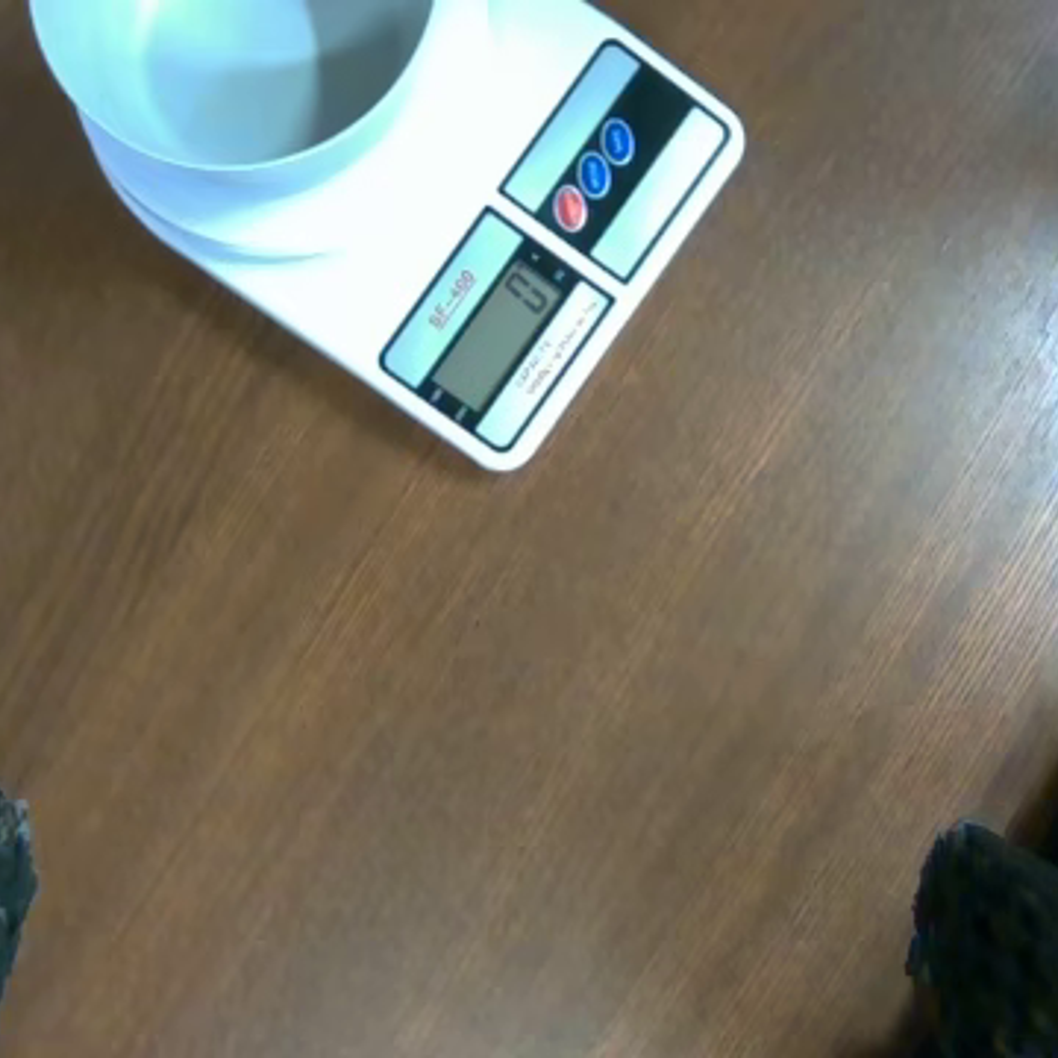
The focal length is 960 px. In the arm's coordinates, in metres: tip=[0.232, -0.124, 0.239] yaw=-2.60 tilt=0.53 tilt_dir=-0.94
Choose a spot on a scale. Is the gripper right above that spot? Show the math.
Scale: pixel (459, 251)
Where the gripper would land: (525, 671)
Gap right in the picture ≈ -0.023 m
Gap up in the picture ≈ 0.147 m
Picture right, in the arm's axes = (cos(yaw), sin(yaw)) = (cos(-2.60), sin(-2.60)) = (-0.857, -0.516)
Picture up, in the arm's axes = (-sin(yaw), cos(yaw)) = (0.516, -0.857)
Move = gap right × picture right + gap up × picture up = -0.023 × (-0.857, -0.516) + 0.147 × (0.516, -0.857) = (0.096, -0.114) m
Target = tip + move = (0.232, -0.124) + (0.096, -0.114) = (0.328, -0.238) m
Distance to move = √(0.096² + (-0.114)²) = 0.149 m
Lined up (within 0.02 m)? 0.149 ≥ 0.02, so no
